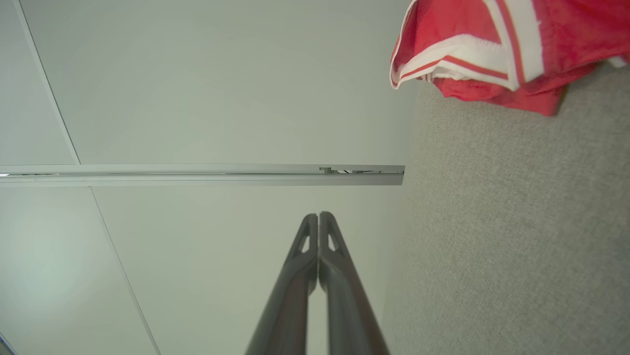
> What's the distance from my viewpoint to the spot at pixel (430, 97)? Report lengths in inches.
~12 in.
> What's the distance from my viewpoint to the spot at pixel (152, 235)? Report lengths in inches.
~35 in.
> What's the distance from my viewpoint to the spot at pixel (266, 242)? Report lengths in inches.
~35 in.
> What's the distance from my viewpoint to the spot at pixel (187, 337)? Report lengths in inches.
~43 in.
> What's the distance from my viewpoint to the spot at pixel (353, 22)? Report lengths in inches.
~23 in.
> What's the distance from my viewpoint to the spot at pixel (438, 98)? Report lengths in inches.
~11 in.
